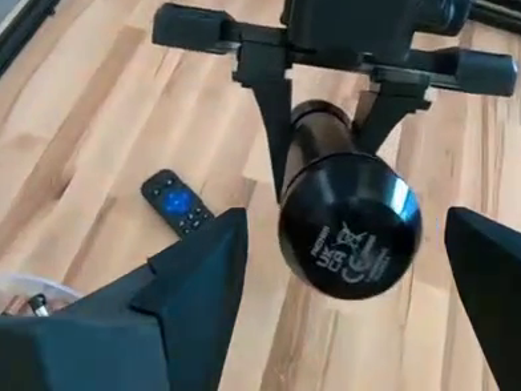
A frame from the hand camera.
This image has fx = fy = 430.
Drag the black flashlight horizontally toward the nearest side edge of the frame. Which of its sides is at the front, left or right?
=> right
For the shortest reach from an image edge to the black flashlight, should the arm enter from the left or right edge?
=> right
